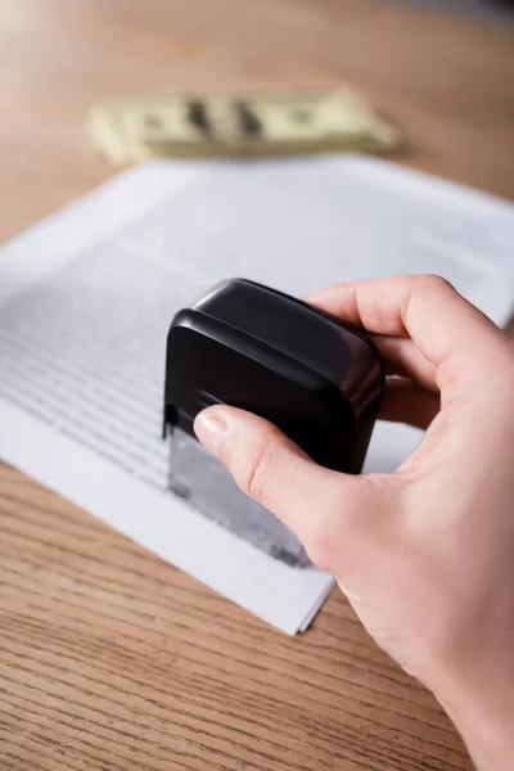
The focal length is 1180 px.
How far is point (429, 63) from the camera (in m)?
0.698
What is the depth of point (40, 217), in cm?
50.4
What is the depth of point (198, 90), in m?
0.622
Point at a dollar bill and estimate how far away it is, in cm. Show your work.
Pixel: (238, 125)
Opposite edges: (89, 127), (395, 127)
Span in the image = 395 - 89 = 306 px
Actual span ≈ 15.2 cm
Depth = focal length · actual span / span in the image = 1180 · 15.2 / 306 = 58.6 cm
